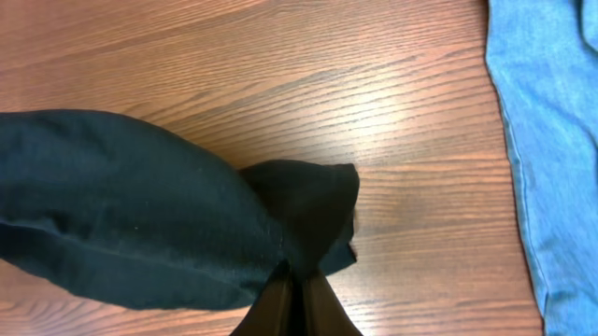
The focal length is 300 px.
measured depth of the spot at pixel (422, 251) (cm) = 35.0
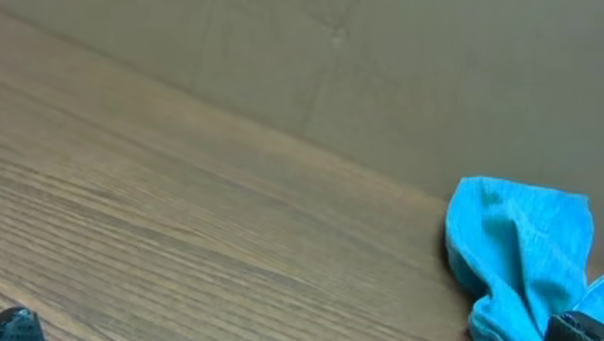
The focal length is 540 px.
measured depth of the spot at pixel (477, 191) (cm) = 55.6
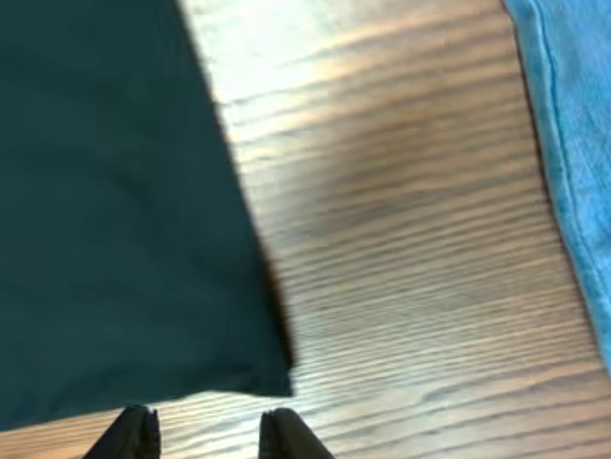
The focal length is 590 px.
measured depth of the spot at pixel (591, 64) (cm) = 22.7
